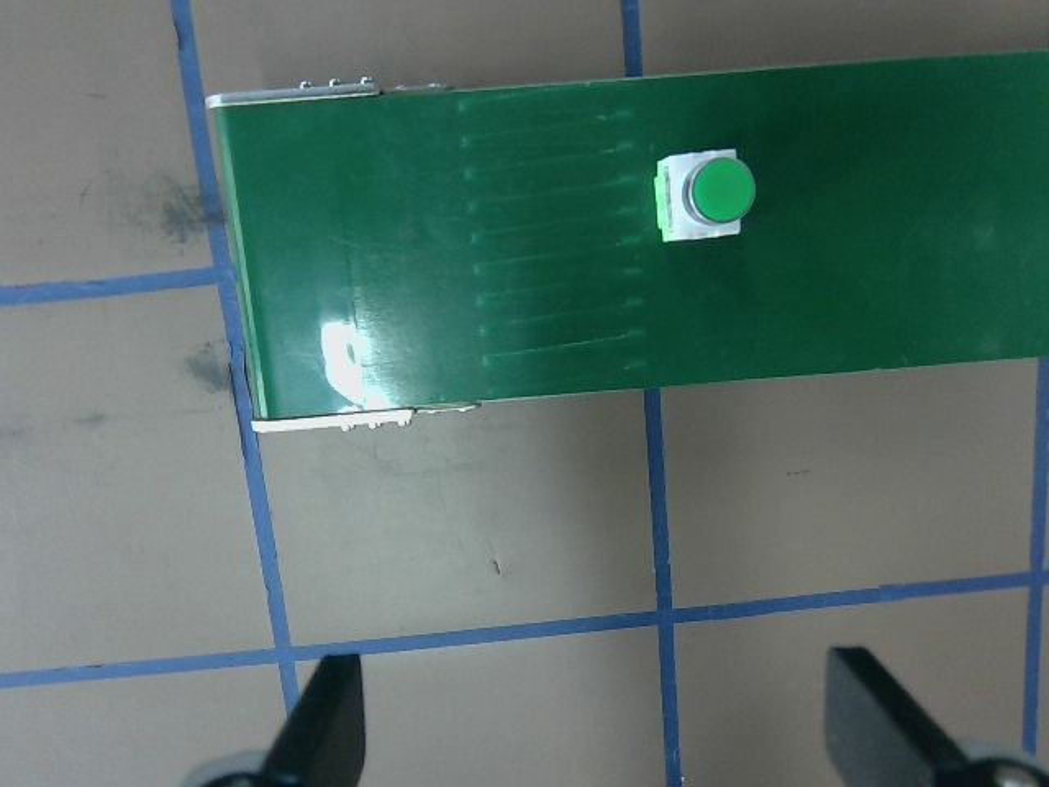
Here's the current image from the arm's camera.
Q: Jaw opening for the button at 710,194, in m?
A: 0.029 metres
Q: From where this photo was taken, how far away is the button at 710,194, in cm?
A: 34.8 centimetres
